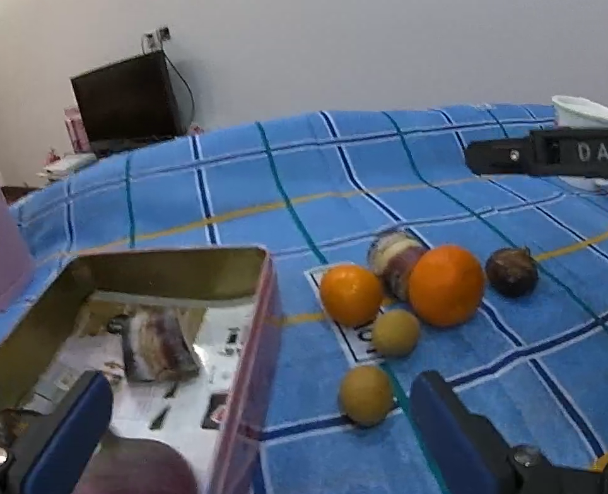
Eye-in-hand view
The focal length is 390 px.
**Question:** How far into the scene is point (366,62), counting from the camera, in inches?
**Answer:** 51.8in

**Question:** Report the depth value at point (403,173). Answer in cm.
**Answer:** 41.4cm

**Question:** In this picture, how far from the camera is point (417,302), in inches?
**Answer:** 8.4in

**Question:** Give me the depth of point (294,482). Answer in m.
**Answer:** 0.145m

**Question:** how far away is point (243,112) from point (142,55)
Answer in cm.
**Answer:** 57.3cm

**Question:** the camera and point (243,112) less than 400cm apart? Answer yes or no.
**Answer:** yes

